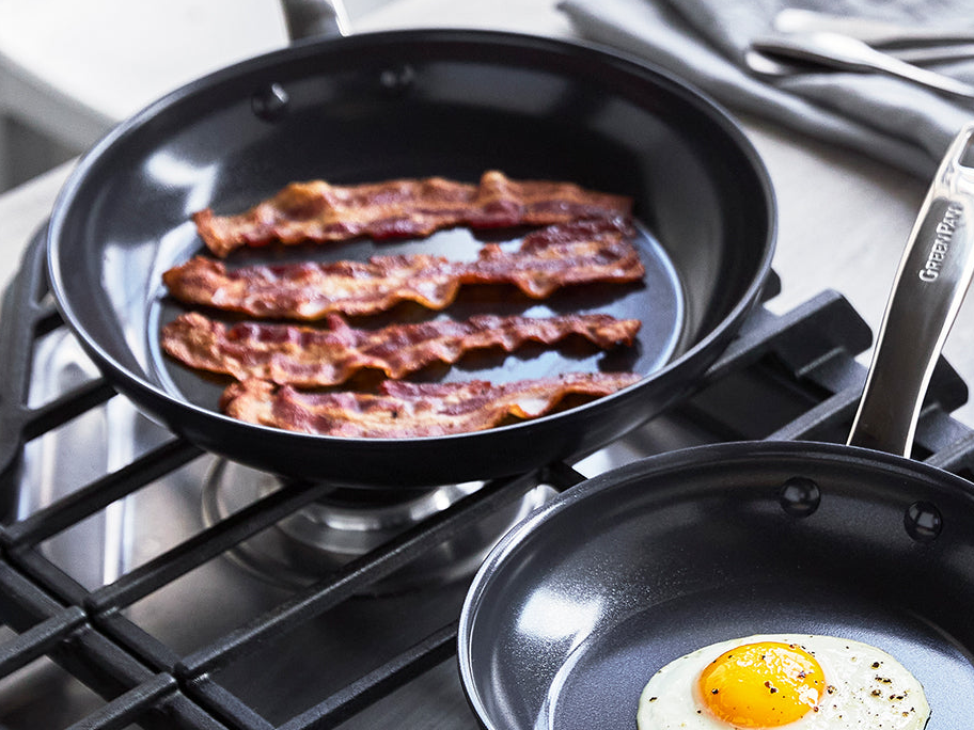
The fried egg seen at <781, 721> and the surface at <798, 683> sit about 15 mm from each other.
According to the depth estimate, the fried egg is 799 mm from the camera.
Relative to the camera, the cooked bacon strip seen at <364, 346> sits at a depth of 973 mm.
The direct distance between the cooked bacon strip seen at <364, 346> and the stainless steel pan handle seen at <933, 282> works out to 226 mm.
